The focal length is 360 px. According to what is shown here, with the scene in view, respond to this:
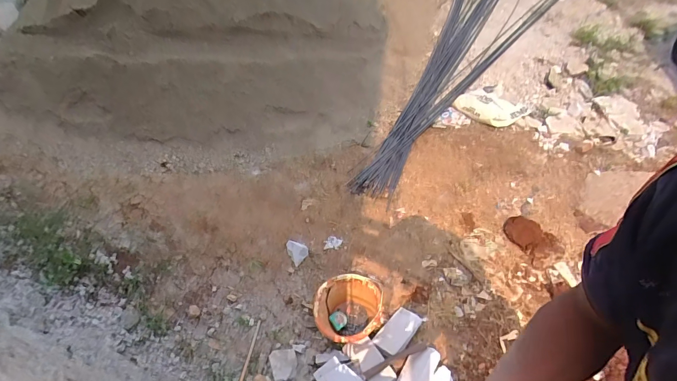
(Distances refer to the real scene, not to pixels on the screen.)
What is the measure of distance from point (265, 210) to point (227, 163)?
524mm

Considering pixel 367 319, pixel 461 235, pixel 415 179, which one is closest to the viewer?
pixel 367 319

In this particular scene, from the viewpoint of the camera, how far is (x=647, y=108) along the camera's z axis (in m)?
2.23

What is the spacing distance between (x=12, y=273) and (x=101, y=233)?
1.318ft

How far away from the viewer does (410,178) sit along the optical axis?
6.197 ft

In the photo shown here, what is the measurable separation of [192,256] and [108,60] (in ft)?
5.18

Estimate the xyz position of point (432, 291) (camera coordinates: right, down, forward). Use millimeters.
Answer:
(395, 426, 1520)

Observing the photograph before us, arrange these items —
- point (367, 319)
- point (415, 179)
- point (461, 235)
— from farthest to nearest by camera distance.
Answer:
point (415, 179), point (461, 235), point (367, 319)

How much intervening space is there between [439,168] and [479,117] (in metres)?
0.65

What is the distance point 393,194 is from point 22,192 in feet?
6.69

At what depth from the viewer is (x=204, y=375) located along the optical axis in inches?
53.60

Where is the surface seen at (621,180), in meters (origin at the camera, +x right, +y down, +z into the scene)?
(1.336, -0.047, 1.700)

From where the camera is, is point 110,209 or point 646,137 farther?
point 646,137

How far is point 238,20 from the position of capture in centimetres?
235.9

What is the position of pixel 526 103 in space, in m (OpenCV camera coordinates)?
(1.278, -0.593, 2.450)

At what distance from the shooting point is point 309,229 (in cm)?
175.5

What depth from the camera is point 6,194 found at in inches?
77.89

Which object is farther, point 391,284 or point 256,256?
point 256,256

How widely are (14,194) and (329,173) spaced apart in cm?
174.2

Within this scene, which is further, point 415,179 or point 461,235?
point 415,179

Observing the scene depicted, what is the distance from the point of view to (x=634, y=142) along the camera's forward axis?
6.799 feet

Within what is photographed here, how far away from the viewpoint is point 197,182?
203.3 cm

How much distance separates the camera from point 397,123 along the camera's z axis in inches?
89.36
